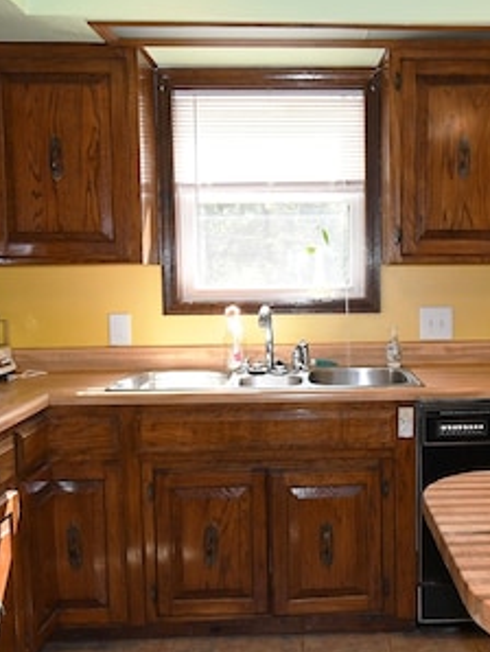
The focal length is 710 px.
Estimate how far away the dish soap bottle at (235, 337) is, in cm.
285.5
